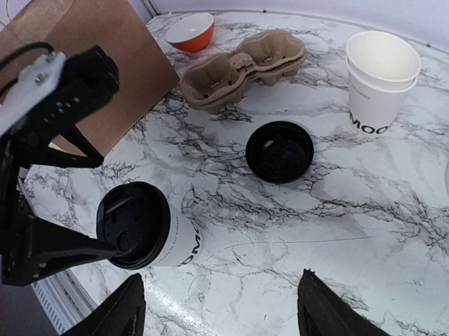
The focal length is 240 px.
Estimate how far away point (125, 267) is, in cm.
19.7
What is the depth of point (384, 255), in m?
0.22
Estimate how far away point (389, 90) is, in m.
0.20
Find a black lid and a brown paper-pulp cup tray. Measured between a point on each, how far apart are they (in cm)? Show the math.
Black lid: pixel (279, 147), depth ≈ 32.6 cm
Brown paper-pulp cup tray: pixel (270, 55), depth ≈ 39.8 cm
Offset in the image plane ≈ 17.3 cm
Depth offset = 39.8 - 32.6 = 7.2 cm
Distance = √(offset in the image plane² + depth offset²) = √(17.3² + 7.2²) = 18.7 cm
